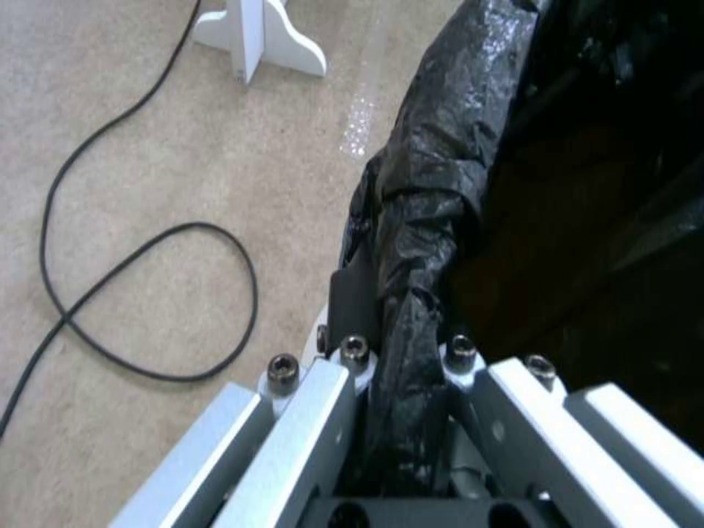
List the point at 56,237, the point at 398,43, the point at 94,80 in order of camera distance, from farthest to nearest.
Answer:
the point at 398,43 → the point at 94,80 → the point at 56,237

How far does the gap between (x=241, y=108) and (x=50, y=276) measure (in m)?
0.39

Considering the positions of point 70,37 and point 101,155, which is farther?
point 70,37

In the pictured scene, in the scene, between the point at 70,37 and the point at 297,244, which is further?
the point at 70,37

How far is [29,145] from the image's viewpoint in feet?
1.98

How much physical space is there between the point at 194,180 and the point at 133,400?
11.60 inches

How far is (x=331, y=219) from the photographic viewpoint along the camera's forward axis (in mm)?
644

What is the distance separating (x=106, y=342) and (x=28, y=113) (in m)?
0.39

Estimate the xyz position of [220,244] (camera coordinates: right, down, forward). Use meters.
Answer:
(-0.214, -0.023, 0.585)

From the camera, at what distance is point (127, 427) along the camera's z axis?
0.46 m

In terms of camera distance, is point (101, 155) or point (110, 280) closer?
point (110, 280)

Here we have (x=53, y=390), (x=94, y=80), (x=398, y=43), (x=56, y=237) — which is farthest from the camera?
(x=398, y=43)

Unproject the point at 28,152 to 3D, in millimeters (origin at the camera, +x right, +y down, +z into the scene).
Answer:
(-544, -139, 599)

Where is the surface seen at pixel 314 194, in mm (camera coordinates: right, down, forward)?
(-69, -95, 662)

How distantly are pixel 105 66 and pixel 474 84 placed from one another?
32.99 inches

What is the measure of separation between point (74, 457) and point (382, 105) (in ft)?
2.32

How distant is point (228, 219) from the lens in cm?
60.8

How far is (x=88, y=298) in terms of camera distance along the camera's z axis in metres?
0.51

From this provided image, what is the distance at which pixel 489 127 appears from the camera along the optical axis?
0.379 feet

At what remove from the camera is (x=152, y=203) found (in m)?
0.60

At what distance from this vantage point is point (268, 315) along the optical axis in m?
0.55

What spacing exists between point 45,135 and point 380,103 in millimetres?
634

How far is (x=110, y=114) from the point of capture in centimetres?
66.2
